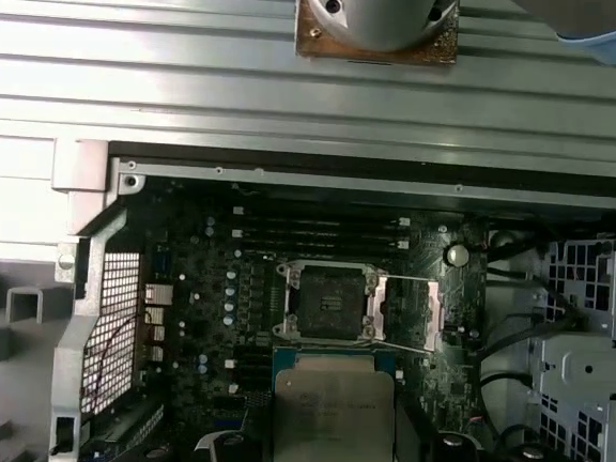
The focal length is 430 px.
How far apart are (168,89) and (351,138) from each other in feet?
0.608

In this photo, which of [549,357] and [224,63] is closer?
[549,357]

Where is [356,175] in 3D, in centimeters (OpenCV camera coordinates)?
(2.8, -3.1, 24.3)

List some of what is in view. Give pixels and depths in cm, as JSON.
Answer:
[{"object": "cpu", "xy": [334, 414], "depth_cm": 14.8}]

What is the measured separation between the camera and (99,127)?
414 mm

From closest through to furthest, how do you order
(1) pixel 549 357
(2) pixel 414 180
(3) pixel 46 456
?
(2) pixel 414 180, (1) pixel 549 357, (3) pixel 46 456

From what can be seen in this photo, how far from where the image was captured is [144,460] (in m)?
0.097

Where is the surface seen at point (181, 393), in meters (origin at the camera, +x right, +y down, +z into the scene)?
(-0.115, 0.147, 0.380)

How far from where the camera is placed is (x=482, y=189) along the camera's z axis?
24.3 centimetres

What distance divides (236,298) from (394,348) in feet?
0.493

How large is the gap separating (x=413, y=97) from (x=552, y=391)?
0.939 feet

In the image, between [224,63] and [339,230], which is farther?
[224,63]

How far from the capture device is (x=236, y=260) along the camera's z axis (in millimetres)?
385

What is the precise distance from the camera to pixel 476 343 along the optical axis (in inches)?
15.28

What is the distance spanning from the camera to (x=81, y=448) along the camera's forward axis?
0.237 m

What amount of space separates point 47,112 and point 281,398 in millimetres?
401

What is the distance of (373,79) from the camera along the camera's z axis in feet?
1.387

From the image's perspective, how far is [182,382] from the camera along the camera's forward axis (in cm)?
38.0
